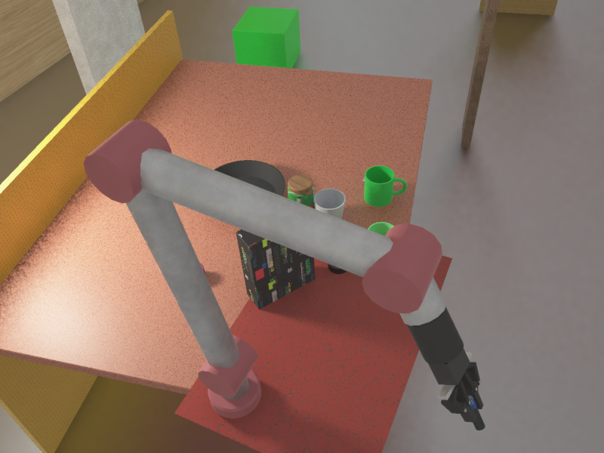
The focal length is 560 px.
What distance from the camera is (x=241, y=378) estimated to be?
40.98 inches

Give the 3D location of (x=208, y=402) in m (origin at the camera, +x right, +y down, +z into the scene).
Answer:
(-0.192, 0.359, 1.139)

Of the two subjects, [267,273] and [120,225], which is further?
[120,225]

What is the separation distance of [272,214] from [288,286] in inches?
24.15

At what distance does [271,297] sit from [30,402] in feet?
2.682

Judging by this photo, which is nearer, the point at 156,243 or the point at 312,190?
the point at 156,243

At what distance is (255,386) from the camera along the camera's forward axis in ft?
3.671

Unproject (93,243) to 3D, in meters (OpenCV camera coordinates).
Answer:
(-0.556, 0.045, 1.484)

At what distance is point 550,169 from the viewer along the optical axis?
101.02 inches

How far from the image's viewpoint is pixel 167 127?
6.102 feet

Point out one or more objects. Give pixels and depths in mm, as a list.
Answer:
- mug (380, 191): 1493 mm
- cup (330, 201): 1487 mm

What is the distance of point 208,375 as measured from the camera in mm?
1029

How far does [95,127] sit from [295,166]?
0.621 metres

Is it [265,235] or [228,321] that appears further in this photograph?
[228,321]

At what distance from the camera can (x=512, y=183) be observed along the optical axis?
2.508 m

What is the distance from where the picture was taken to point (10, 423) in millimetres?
1794

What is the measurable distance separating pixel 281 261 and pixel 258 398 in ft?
0.970

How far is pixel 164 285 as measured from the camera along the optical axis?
1369 mm
